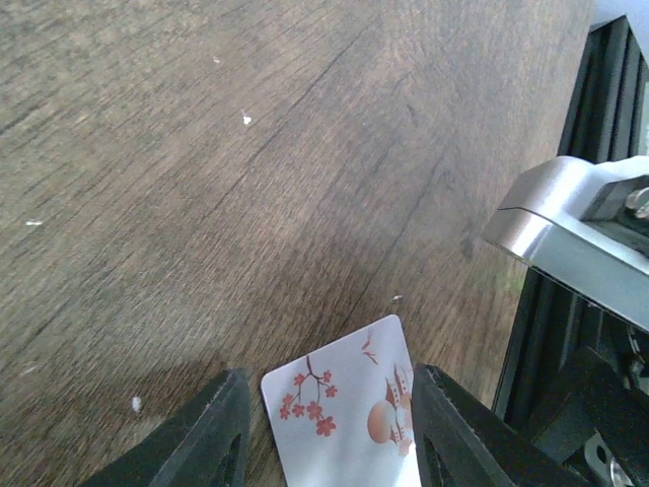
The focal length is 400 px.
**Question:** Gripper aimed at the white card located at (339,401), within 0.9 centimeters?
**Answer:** no

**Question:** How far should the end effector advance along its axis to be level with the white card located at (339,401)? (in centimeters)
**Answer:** That'd be 1.5 centimeters.

